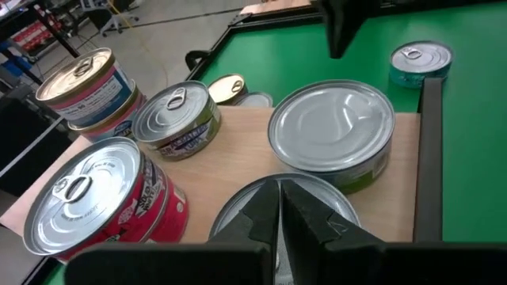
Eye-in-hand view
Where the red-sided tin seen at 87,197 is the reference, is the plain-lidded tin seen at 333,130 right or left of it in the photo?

right

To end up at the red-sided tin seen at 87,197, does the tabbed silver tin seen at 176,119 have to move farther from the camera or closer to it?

closer

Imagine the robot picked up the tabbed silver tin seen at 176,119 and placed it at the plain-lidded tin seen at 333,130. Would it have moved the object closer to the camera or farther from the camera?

closer

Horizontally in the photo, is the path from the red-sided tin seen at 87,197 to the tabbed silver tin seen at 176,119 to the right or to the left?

right

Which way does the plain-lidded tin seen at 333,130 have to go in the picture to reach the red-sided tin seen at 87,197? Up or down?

down

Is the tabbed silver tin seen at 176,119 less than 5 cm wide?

no

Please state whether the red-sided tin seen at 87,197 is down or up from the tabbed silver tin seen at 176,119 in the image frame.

down

